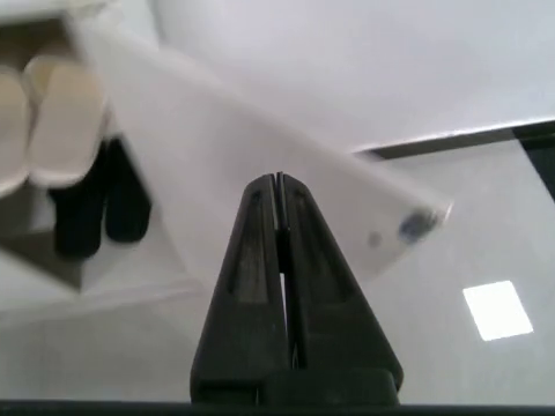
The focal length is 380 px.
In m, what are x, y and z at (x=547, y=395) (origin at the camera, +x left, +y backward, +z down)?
(-0.579, -0.855, 0.405)

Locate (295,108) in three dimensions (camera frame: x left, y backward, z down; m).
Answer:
(-0.031, -0.690, -0.182)

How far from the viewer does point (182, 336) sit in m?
0.860

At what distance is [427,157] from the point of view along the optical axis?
3.435ft

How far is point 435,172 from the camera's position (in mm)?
1065

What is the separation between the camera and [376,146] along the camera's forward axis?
0.870 metres

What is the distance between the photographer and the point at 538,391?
87.3 cm

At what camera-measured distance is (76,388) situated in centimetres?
84.0

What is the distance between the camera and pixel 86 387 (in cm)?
84.3

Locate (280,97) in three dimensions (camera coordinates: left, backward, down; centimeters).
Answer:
(-0.4, -65.9, -19.2)

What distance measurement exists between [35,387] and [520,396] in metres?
1.092

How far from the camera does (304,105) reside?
0.696 m

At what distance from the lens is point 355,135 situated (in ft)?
2.703
